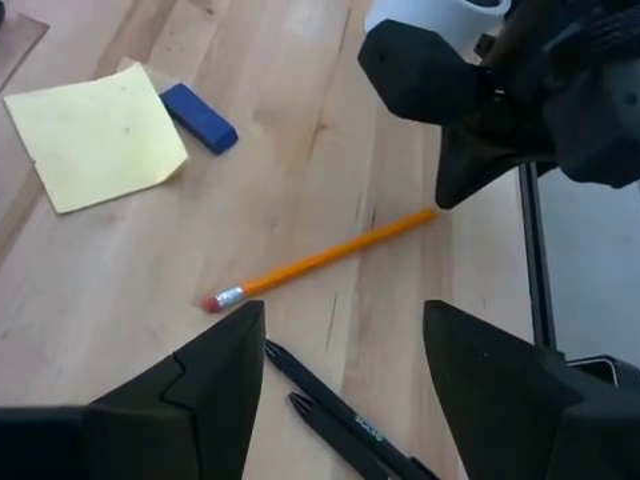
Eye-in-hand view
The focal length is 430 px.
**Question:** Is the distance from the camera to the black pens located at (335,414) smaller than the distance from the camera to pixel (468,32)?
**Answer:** Yep

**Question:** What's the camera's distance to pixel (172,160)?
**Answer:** ~9.5 in

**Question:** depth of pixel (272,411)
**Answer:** ~8.5 in

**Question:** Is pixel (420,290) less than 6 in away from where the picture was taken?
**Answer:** Nope

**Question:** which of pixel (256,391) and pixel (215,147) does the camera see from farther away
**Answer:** Pixel (215,147)

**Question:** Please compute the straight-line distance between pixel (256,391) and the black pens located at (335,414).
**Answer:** ~5.6 in

